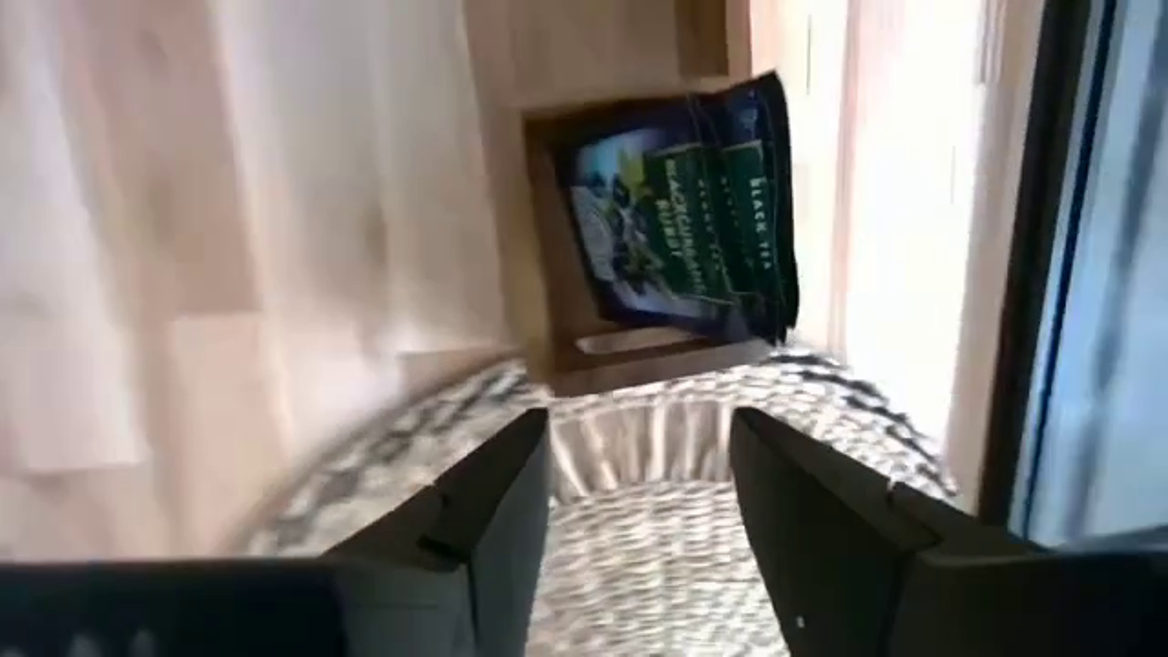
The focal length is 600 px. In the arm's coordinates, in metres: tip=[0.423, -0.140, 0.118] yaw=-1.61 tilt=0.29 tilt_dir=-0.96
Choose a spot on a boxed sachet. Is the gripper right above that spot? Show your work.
Boxed sachet: pixel (685, 210)
Going straight down, the gripper lands at: (578, 349)
Offset right in the image ≈ 0.025 m
Offset up in the image ≈ 0.040 m
Image right, in the arm's axes = (cos(yaw), sin(yaw)) = (cos(-1.61), sin(-1.61)) = (-0.039, -0.999)
Image up, in the arm's axes = (-sin(yaw), cos(yaw)) = (0.999, -0.039)
Move = offset right × image right + offset up × image up = 0.025 × (-0.039, -0.999) + 0.040 × (0.999, -0.039) = (0.039, -0.027) m
Goal = tip + move = (0.423, -0.140) + (0.039, -0.027) = (0.462, -0.167) m
Length of the move = √(0.039² + (-0.027)²) = 0.047 m
Lined up (within 0.02 m)? 0.047 ≥ 0.02, so no
